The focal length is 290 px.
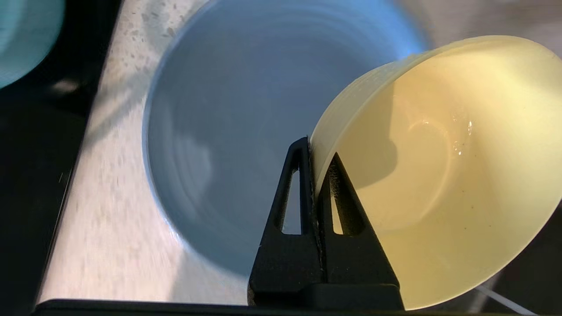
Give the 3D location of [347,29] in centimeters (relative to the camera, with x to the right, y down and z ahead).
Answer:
(4.8, -9.2, 19.7)

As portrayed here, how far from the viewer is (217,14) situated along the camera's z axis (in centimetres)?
16.8

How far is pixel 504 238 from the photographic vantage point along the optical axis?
0.147 m

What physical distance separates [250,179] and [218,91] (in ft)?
0.209

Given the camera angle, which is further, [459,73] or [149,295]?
[149,295]

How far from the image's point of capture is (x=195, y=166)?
7.22 inches

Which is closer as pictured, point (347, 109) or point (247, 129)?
point (347, 109)

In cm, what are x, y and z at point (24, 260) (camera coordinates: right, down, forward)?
(-14.9, 5.7, 16.4)

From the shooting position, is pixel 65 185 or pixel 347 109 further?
pixel 65 185

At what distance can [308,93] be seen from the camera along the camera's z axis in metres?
0.205

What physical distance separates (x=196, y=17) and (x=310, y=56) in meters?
0.080

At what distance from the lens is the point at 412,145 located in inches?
6.54

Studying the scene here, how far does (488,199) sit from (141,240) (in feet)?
0.690

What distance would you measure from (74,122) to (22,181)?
0.140 ft

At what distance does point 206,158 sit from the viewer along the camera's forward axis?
18.7 cm

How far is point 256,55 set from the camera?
0.190 metres

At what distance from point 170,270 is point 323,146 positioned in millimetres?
146

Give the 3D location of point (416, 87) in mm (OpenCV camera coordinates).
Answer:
(74, -40, 153)

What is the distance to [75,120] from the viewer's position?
0.159 metres

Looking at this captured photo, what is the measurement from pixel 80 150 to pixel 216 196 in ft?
0.273

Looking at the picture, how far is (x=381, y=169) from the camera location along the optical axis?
0.168 meters
